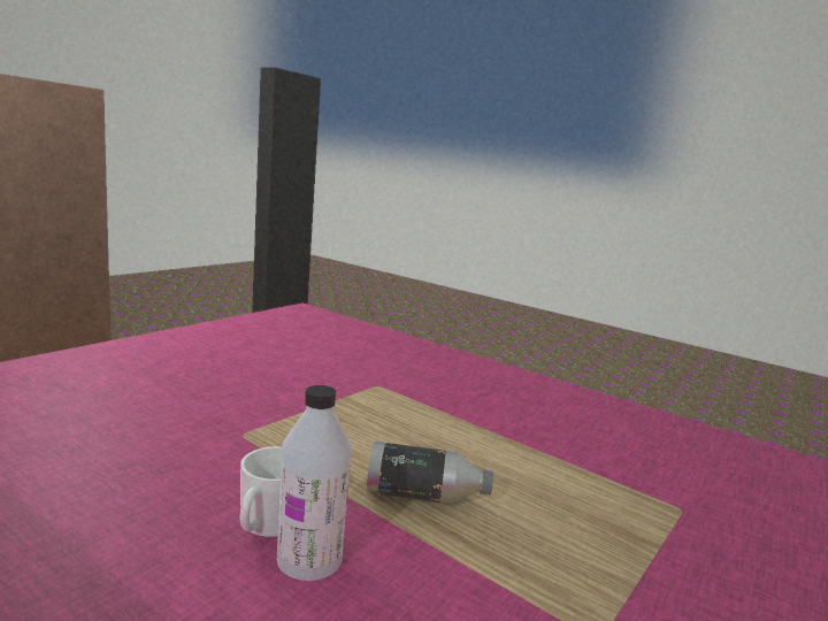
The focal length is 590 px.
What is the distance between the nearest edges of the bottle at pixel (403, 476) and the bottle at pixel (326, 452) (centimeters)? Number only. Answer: 8.9
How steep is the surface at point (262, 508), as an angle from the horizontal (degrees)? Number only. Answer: 88
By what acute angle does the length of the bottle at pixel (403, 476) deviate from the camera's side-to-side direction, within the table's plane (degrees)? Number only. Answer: 5
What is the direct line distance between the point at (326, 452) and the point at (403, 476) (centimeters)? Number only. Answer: 18.9
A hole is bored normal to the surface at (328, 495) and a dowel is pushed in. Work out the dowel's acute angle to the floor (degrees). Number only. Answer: 0
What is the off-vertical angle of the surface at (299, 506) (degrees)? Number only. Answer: 0
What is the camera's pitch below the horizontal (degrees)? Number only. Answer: 14
